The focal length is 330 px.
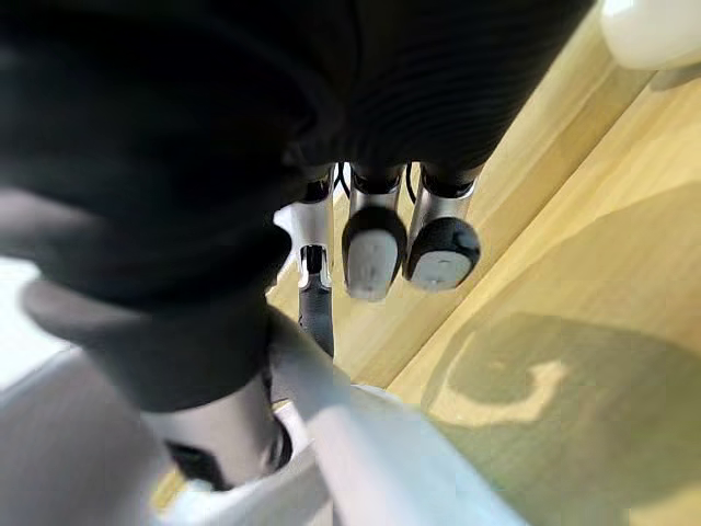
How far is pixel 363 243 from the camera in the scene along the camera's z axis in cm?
10.0

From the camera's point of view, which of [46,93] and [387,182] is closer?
[46,93]

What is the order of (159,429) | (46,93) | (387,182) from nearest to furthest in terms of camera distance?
(46,93)
(159,429)
(387,182)

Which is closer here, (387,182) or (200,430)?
(200,430)

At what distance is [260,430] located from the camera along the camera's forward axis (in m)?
0.076

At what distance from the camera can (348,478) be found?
0.056 metres

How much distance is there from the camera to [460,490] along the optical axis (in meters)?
0.061

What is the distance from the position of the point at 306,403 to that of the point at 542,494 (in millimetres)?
50

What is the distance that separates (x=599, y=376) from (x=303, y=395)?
0.061 meters

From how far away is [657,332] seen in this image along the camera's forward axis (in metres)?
0.065

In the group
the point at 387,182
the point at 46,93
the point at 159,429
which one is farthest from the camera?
the point at 387,182

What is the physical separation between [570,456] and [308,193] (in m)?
0.099

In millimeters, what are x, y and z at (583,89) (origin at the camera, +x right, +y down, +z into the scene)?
(104, -80, 141)

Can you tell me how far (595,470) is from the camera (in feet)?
0.193

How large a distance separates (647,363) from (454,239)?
0.053 m

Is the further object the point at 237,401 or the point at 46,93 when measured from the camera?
the point at 237,401

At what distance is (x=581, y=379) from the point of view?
0.234 ft

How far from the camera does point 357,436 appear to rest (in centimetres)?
6.1

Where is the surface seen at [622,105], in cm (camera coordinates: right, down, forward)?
(11.9, -7.2, 13.9)

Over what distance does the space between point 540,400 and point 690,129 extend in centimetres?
9.4

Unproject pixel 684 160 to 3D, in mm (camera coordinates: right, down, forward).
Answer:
(95, -32, 90)

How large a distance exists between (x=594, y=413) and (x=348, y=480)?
1.94 inches

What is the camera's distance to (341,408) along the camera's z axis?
0.066m
